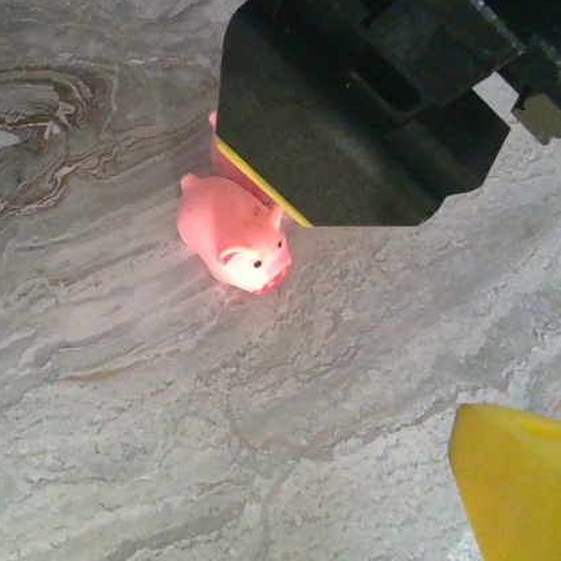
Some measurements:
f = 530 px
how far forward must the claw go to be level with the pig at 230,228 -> approximately 0.100 m
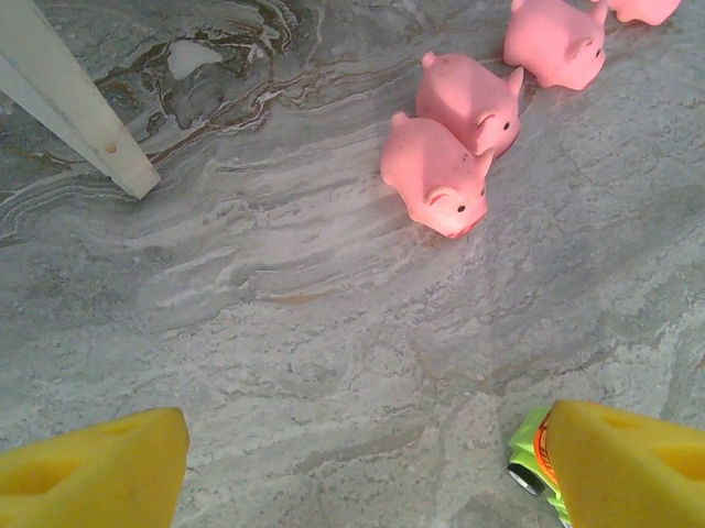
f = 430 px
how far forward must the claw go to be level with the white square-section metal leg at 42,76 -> approximately 0.037 m
